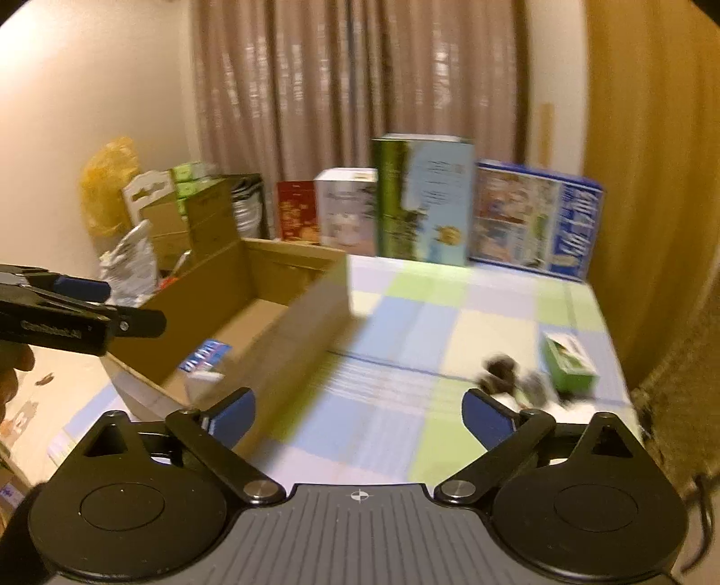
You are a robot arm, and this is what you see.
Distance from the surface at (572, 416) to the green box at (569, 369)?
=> roughly 6.4 centimeters
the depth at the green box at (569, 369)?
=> roughly 38.3 centimeters
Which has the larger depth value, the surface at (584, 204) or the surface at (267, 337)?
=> the surface at (584, 204)
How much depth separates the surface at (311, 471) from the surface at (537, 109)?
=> roughly 66.4 centimeters
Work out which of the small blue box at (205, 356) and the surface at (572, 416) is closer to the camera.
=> the surface at (572, 416)
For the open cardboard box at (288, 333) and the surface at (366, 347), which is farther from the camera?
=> the surface at (366, 347)
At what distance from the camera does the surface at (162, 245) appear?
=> roughly 121.7 centimeters
